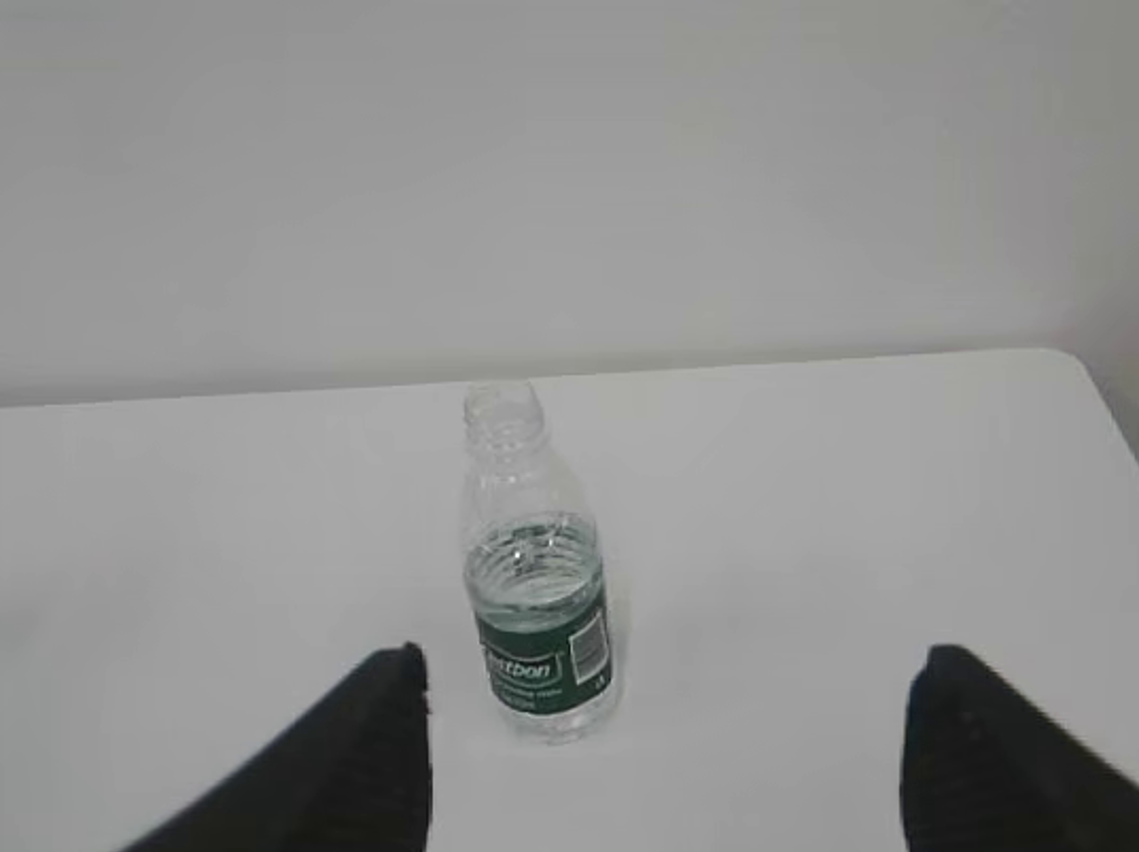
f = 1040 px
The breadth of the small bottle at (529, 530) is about 2 inches.
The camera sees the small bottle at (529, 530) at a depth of 16 inches.
